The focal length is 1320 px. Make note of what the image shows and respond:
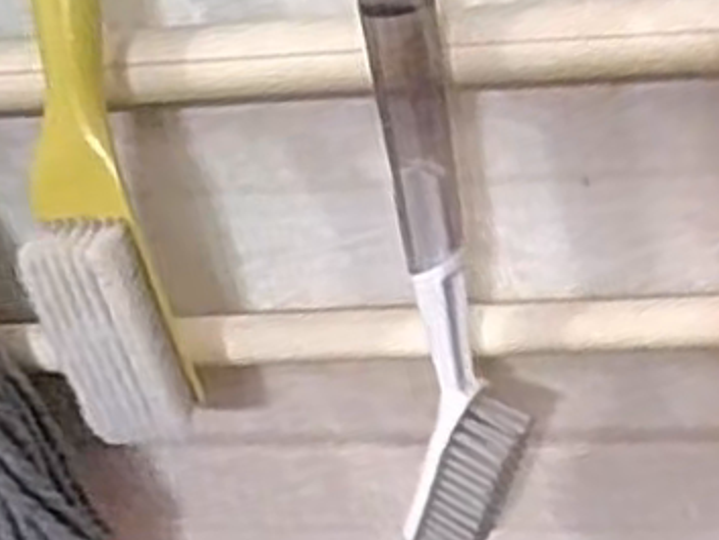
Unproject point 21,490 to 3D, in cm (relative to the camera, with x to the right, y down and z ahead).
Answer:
(-12.6, 8.2, 49.7)

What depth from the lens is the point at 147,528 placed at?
0.623 m

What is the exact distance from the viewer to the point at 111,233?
0.431 metres

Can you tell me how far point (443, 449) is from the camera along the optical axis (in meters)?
0.474

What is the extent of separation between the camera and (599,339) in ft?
1.588

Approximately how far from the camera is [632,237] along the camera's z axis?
491 millimetres

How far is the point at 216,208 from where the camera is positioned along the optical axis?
519mm

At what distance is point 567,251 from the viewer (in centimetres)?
49.8

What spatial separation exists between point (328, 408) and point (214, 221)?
0.101 metres

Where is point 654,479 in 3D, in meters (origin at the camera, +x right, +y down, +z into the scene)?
(0.127, 0.090, 0.556)

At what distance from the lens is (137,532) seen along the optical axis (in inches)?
24.57

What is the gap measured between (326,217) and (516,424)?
0.109m

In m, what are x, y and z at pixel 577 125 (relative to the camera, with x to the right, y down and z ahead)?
(0.077, -0.051, 0.468)

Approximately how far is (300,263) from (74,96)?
0.416 feet

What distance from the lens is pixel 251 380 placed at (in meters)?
0.566

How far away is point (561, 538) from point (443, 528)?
11.0 cm

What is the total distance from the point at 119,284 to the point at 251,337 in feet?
0.289
